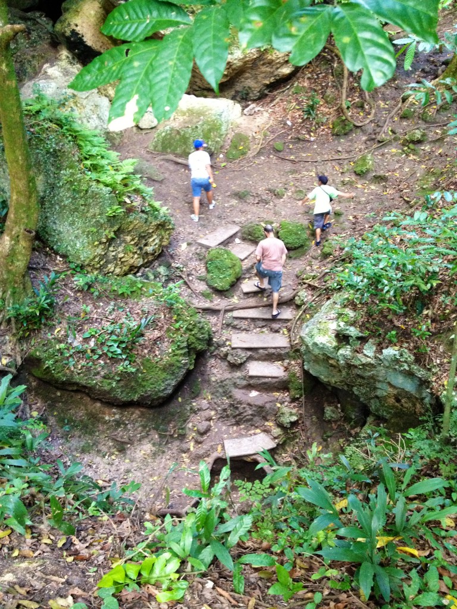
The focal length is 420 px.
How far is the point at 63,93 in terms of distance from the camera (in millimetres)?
7922

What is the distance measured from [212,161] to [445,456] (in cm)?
749

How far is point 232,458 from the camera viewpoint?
5.73 metres

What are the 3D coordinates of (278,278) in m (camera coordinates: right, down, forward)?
(0.77, -0.40, 6.49)

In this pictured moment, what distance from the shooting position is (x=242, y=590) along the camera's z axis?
2674mm

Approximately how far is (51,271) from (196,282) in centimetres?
229

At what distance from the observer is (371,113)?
29.5 ft

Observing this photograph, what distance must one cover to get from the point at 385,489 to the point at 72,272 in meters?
4.82

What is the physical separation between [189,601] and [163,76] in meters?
2.86

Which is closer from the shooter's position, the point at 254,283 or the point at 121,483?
the point at 121,483

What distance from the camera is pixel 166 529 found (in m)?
3.26

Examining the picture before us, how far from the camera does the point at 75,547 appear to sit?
3154 millimetres

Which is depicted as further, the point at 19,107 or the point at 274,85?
the point at 274,85

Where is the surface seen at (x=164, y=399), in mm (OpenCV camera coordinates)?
(-902, 1339, 5969)

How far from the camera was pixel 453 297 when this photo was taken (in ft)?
15.0

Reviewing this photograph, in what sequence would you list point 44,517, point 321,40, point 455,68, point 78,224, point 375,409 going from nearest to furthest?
point 321,40
point 44,517
point 375,409
point 78,224
point 455,68

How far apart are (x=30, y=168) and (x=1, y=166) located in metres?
1.29

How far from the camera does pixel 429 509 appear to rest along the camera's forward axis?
3.21m

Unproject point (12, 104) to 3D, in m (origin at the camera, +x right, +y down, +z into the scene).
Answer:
(-2.34, -2.18, 4.60)

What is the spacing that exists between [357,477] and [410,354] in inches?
66.9

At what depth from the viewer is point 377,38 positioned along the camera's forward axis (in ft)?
2.60

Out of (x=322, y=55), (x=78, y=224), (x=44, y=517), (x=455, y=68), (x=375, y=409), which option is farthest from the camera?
(x=322, y=55)

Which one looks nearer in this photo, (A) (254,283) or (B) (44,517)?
(B) (44,517)
